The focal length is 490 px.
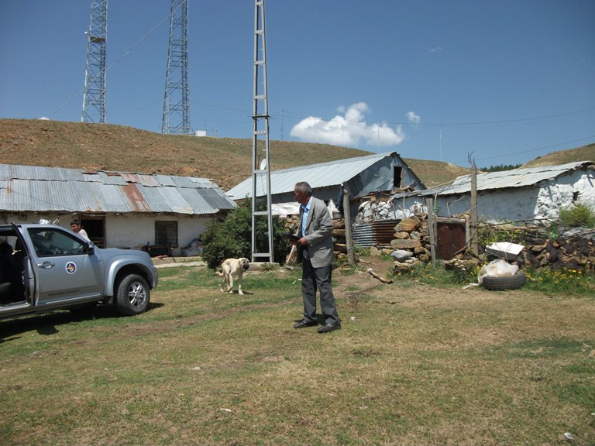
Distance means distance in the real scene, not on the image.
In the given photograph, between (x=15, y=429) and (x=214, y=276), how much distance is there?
10.2 metres

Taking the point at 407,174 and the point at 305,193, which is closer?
the point at 305,193

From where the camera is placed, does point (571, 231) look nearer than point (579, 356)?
No

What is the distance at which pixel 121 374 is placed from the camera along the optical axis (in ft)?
16.3

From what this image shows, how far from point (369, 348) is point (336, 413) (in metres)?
1.88

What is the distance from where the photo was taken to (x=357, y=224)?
1922cm

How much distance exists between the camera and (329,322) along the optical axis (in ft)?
21.1

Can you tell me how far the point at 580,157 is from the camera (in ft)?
163

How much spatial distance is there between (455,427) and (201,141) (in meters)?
64.7

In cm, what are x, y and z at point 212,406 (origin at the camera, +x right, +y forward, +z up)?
(-69, 394, -149)

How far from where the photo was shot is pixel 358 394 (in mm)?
4137

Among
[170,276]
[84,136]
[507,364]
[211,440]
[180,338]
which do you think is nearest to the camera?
[211,440]

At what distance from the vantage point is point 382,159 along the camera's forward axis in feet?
79.4

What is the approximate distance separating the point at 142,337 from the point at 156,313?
1.83 metres

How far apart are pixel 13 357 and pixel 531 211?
15646 millimetres

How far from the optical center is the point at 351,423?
360 cm

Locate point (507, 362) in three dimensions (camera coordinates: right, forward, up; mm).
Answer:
(2111, 4898, -1404)

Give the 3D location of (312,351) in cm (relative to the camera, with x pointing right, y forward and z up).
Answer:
(17, 554, -146)

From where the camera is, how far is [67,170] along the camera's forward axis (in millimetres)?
23688

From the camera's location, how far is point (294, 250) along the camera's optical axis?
1523 centimetres

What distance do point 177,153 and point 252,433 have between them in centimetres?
4844

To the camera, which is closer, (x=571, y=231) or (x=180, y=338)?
(x=180, y=338)

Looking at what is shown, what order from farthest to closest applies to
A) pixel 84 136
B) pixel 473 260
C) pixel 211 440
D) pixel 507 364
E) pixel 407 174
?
pixel 84 136, pixel 407 174, pixel 473 260, pixel 507 364, pixel 211 440
